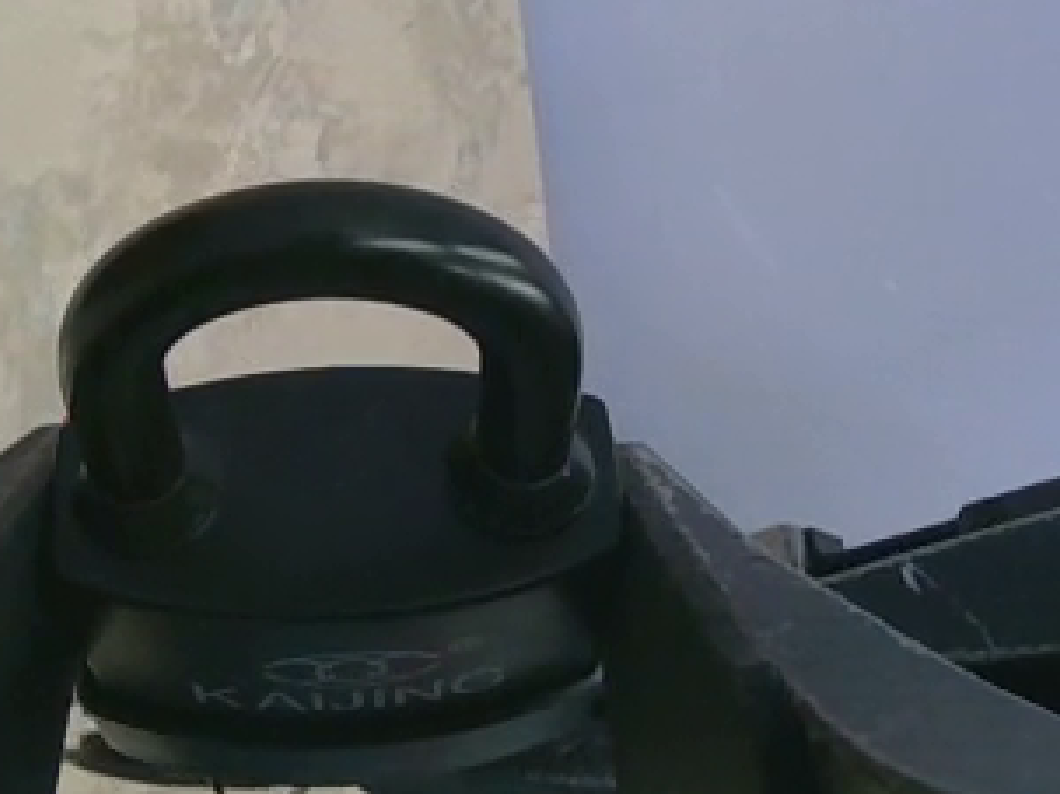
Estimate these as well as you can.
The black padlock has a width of 5.1 cm.
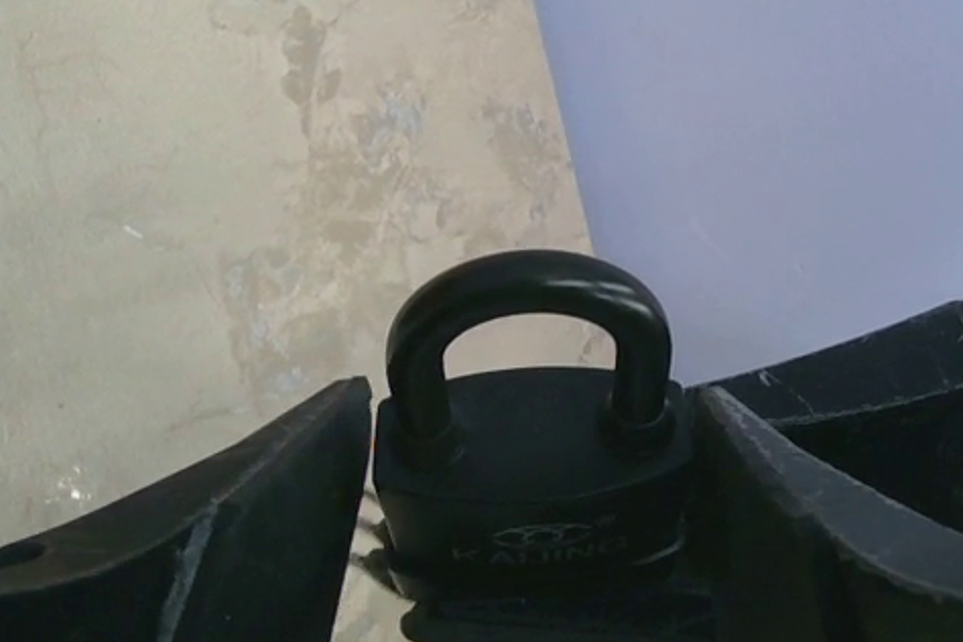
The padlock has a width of 5.0 cm.
